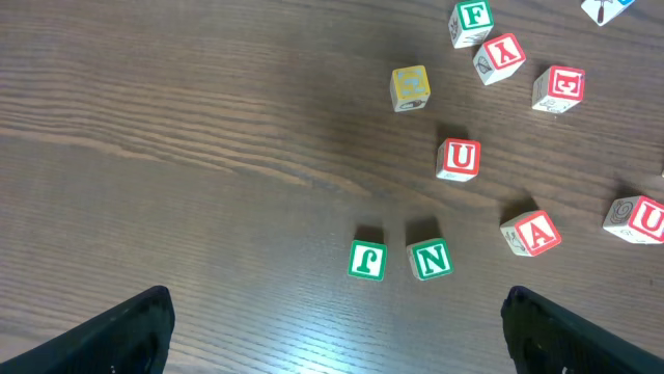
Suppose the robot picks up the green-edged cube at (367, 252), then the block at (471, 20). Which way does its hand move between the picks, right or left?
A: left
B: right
B
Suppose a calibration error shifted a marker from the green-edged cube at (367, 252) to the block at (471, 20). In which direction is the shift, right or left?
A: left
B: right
B
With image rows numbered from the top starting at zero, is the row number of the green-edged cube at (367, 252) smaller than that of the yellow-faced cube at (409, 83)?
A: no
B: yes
A
